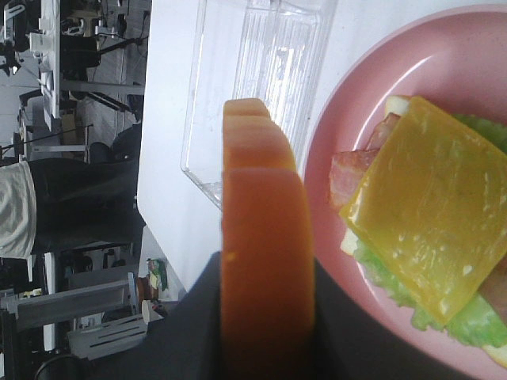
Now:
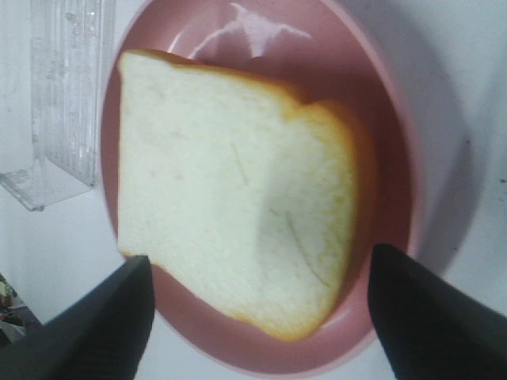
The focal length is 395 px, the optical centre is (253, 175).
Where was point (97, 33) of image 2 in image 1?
[304, 68]
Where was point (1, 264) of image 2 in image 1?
[175, 260]
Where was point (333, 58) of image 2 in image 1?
out of view
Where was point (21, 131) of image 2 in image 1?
[217, 148]
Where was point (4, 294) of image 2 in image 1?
[155, 286]
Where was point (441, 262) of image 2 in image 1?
out of view
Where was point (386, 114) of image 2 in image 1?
out of view
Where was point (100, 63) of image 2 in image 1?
[303, 94]
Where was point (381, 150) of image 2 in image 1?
out of view
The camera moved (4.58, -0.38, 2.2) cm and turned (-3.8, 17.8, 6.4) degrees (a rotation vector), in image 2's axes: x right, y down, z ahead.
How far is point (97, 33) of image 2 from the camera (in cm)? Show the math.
Match in image 1: (304, 68)
Lens distortion: small
Without the rotation = (304, 68) rotated by (3.8, -17.8, -6.4) degrees = (166, 39)
Shift in x = 166 - 97 = 69 px
Pixels from centre = 166 - 253 = -87 px
Depth = (focal length · move right - pixels from centre · move ahead) / shift = (395 · 4.58 - (-87) · 2.2) / 69 = (1809.1 - (-191.4)) / 69 = 2000.5 / 69 = 29.0 cm
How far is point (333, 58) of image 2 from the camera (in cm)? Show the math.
Match in image 1: out of view, so can't triangulate
Estimated depth ≈ 17.3 cm
